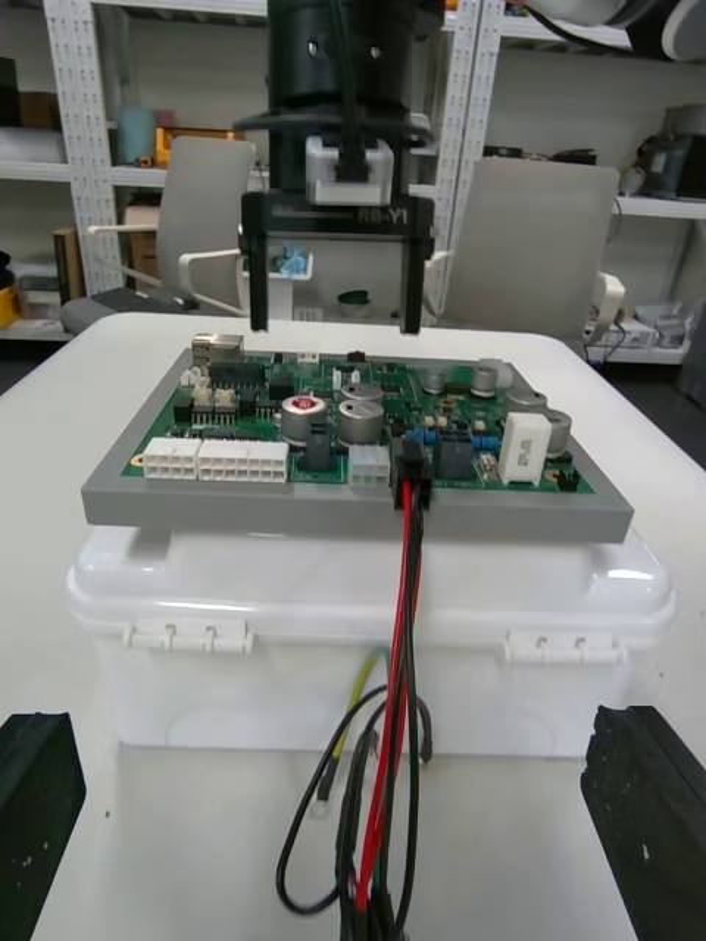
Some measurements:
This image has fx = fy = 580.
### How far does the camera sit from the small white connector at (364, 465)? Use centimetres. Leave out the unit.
21

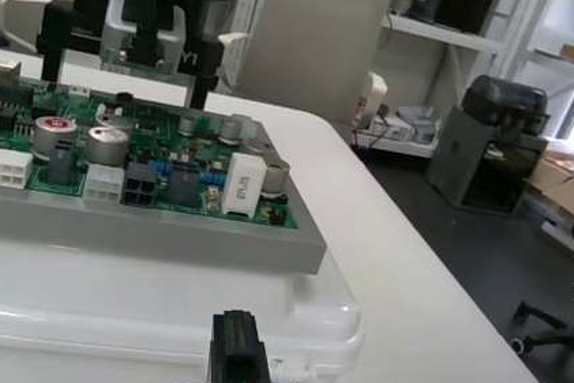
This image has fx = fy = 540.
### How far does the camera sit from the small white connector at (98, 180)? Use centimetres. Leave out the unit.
21

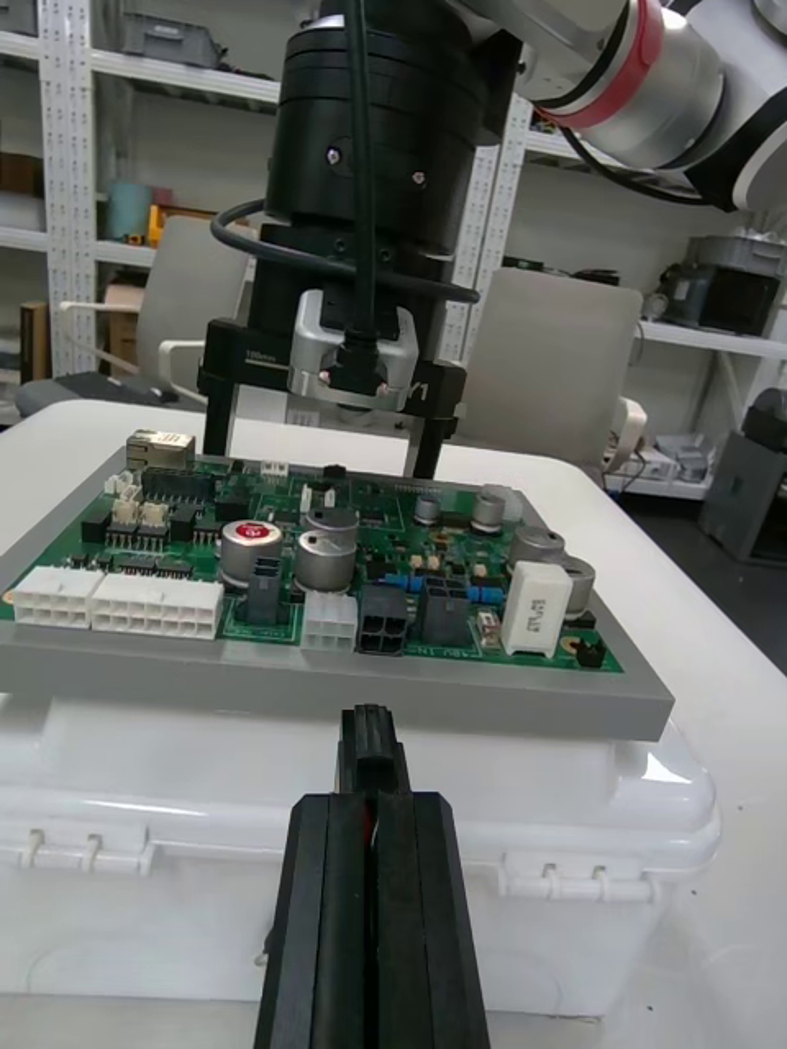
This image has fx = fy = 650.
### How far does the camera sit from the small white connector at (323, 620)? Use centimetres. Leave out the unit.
17

